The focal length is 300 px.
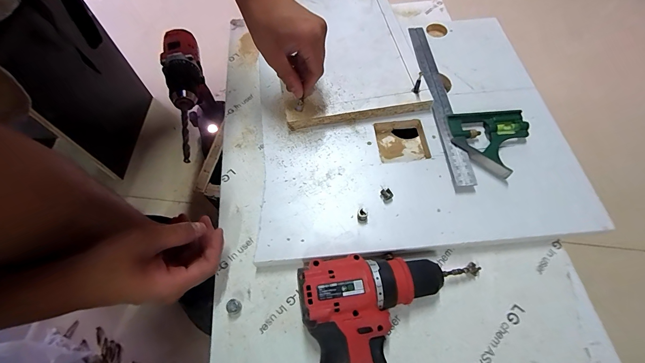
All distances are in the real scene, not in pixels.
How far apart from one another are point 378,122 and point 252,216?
0.704 feet

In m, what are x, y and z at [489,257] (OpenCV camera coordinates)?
(0.190, 0.087, 0.346)

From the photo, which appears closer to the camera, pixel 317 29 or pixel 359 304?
pixel 359 304

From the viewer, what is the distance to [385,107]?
0.412 m

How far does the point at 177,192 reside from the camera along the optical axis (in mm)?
645

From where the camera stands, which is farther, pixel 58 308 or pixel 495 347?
pixel 495 347

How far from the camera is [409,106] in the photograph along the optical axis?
41.7 cm

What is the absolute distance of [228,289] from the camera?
0.344 metres

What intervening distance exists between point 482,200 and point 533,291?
0.360 ft

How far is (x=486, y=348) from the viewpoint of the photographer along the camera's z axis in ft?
1.010

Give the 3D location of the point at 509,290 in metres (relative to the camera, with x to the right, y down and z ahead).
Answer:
(0.204, 0.119, 0.332)

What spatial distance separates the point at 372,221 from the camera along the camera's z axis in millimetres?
356

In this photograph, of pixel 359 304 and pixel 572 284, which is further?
pixel 572 284

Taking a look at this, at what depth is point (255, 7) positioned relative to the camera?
336 mm

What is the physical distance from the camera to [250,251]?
1.199ft

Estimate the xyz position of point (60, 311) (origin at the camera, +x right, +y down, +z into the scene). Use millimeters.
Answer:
(-236, 117, 273)

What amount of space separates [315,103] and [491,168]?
0.241m

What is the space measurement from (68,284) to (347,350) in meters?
0.257

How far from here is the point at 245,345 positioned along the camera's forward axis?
0.319 meters

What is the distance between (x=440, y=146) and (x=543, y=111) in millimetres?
153

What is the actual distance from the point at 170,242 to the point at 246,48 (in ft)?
1.223
